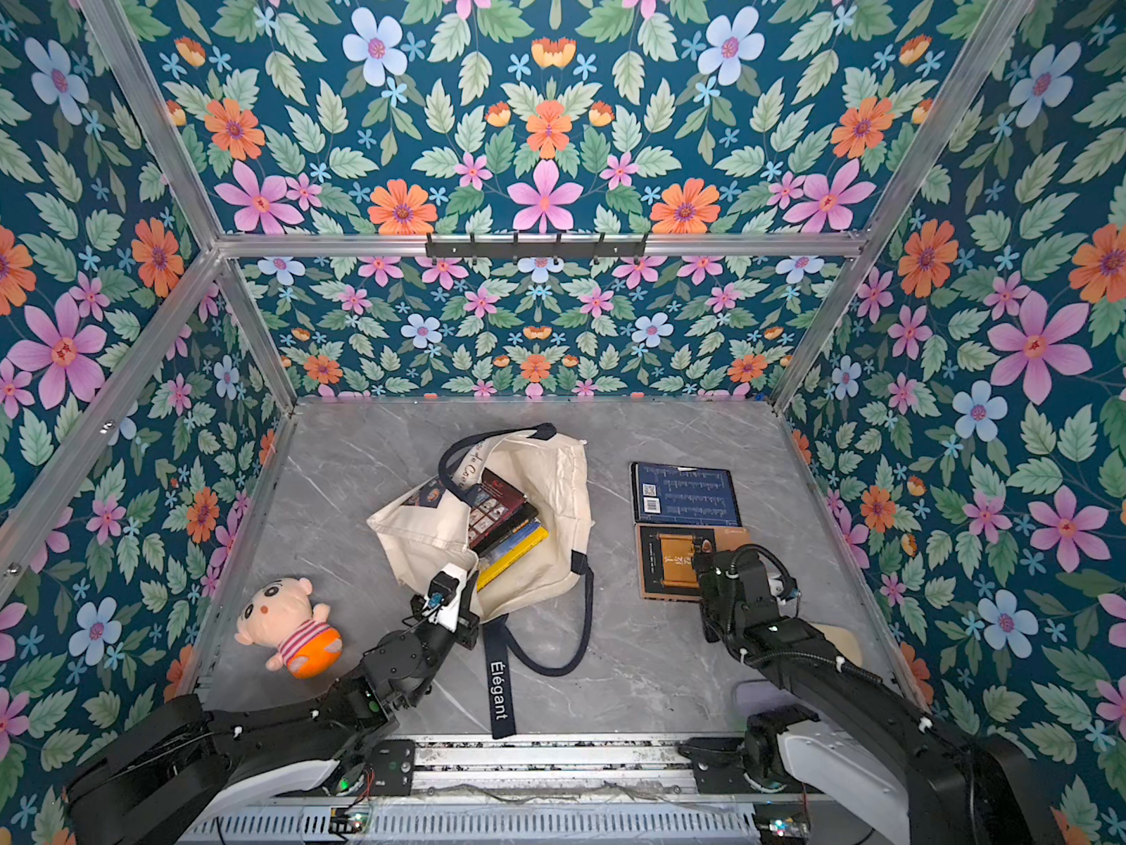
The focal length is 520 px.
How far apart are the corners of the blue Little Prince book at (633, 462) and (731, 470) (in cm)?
20.4
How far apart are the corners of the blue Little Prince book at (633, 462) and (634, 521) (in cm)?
12.7
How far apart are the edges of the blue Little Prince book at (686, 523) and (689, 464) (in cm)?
12.7
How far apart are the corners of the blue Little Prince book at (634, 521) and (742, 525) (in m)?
0.206
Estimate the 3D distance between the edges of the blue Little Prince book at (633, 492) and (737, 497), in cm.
20.6
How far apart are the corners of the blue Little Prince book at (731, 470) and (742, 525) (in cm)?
12.5
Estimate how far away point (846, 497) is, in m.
1.049
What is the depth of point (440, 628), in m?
0.700
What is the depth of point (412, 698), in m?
0.654
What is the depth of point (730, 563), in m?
0.682
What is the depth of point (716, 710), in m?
0.805
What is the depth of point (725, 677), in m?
0.837
